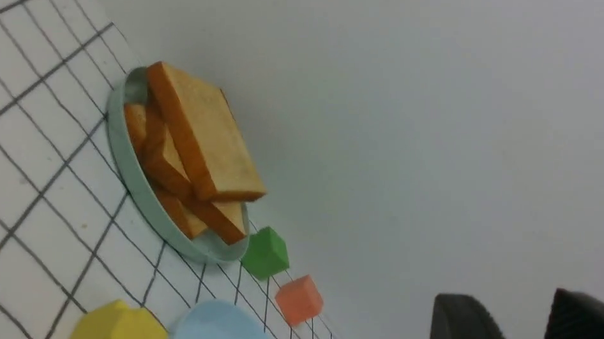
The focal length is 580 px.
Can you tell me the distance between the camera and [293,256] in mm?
656

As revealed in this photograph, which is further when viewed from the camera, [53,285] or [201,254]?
[201,254]

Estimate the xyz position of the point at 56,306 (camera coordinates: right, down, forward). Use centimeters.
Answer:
(-13.4, 7.5, 31.1)

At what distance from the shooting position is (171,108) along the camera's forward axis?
1.525 ft

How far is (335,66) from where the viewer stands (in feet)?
1.851

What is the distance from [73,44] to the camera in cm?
46.9

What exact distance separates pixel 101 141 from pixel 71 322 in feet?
0.538

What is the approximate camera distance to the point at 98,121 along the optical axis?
17.62 inches

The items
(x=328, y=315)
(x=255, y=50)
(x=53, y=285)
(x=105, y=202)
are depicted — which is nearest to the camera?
(x=53, y=285)

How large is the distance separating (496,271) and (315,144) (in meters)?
0.258

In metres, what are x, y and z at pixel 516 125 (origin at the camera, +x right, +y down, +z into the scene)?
(0.216, -0.044, 0.588)

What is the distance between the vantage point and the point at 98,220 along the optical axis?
1.273ft

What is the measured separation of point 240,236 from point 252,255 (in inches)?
2.90

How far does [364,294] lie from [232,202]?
0.843 feet

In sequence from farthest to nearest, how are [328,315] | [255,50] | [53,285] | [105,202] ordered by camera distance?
[328,315] → [255,50] → [105,202] → [53,285]

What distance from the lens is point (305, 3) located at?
53.9 cm

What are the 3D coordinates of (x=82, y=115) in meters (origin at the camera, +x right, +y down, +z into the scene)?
(-0.164, -0.040, 0.432)

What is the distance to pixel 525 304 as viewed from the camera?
677mm

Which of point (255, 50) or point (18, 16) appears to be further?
point (255, 50)

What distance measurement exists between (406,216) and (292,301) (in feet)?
0.510

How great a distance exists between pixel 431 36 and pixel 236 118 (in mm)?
206

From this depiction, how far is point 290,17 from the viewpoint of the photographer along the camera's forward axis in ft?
1.786

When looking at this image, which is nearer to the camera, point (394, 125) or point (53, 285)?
point (53, 285)
